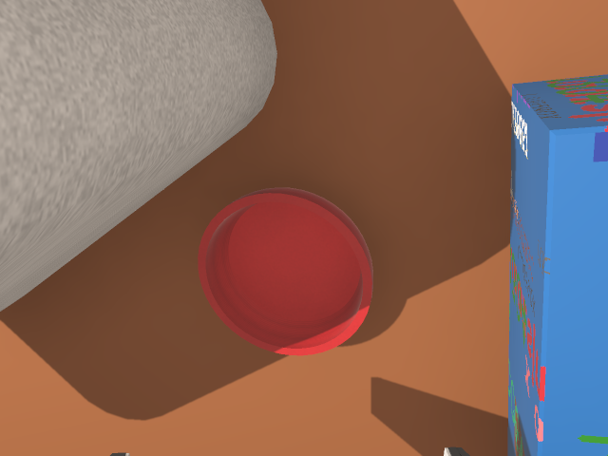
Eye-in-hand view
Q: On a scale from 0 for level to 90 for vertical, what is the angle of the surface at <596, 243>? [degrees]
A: 0°.
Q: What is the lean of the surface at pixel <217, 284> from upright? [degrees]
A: 6°.
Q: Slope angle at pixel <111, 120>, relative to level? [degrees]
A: 90°.
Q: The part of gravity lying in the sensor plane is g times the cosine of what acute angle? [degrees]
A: 63°.
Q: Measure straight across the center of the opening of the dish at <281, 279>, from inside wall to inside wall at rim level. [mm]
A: 53 millimeters.
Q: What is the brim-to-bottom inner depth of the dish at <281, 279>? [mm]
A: 13 millimeters.
